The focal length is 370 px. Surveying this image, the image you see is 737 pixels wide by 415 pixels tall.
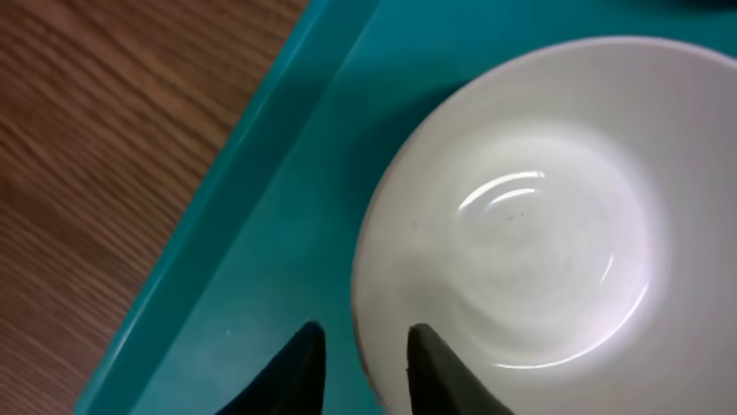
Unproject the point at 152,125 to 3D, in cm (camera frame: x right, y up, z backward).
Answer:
(-7.9, 3.0, -13.9)

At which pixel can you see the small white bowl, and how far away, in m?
(519,218), 0.121 m

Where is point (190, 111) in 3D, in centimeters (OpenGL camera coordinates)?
(-6.5, 3.5, -13.8)

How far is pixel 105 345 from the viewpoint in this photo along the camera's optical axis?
149 millimetres

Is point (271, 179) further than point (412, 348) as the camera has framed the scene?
Yes

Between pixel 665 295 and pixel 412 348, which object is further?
pixel 665 295

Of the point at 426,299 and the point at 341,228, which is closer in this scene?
the point at 426,299

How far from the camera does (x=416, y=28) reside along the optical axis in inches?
5.09

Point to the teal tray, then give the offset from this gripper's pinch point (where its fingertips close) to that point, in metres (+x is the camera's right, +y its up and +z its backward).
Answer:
(276, 243), offset (-0.033, 0.021, -0.045)

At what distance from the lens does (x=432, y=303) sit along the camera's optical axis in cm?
11.6

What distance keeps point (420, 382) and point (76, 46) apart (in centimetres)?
16.2

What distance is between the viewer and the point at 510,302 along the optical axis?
125 mm

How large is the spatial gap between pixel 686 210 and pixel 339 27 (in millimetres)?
123

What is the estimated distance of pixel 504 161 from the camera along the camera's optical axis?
0.380 feet

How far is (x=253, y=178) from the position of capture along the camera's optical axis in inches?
5.20

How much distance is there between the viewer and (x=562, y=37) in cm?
12.9

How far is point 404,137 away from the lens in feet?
0.44

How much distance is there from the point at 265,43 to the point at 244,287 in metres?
0.09

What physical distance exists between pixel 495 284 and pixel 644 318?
0.164 ft
